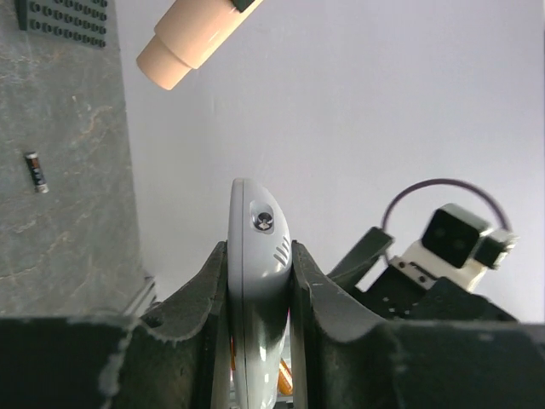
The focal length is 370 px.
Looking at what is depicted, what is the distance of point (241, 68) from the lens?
77.7cm

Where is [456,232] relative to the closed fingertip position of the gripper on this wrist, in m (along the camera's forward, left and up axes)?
(0.152, -0.155, -0.003)

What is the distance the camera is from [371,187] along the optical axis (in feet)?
2.731

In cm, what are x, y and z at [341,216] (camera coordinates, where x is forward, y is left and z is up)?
(83.4, -15.6, -2.8)

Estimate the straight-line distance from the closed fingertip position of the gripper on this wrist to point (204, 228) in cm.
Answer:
67.1

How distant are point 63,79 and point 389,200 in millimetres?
672

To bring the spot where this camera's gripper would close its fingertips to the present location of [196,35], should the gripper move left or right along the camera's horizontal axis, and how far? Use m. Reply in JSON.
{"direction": "left", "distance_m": 0.036}

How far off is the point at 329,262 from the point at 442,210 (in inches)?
21.75

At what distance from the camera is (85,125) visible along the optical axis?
505 millimetres

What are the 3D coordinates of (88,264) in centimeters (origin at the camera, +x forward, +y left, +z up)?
(47.9, 24.2, -7.9)

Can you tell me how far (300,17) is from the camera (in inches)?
30.62

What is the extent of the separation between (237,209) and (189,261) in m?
0.731

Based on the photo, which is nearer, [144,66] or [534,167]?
[144,66]

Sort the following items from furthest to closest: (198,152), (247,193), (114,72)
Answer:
1. (198,152)
2. (114,72)
3. (247,193)

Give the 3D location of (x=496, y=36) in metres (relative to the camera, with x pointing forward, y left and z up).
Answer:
(0.815, -0.498, 0.375)

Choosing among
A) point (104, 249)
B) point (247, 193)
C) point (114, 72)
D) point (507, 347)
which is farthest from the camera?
point (114, 72)

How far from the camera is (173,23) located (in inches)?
7.42

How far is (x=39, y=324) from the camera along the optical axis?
0.111 feet

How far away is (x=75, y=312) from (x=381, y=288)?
354 mm

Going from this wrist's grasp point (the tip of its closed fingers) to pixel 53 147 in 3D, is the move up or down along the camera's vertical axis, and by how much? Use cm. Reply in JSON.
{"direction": "up", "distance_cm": 8.4}

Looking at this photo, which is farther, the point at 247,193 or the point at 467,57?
the point at 467,57

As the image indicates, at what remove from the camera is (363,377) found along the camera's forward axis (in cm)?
4.2

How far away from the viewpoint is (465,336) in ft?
0.110

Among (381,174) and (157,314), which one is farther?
(381,174)

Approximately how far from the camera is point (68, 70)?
1.512 ft

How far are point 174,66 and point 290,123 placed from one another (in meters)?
0.614

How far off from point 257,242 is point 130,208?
0.634 m
